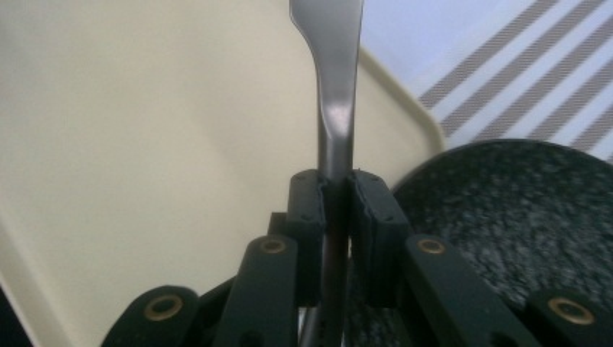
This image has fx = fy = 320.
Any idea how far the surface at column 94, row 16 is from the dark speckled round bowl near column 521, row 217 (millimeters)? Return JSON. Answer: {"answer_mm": 328}
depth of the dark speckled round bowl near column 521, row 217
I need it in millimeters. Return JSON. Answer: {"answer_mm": 183}
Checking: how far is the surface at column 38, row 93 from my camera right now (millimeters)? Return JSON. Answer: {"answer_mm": 224}
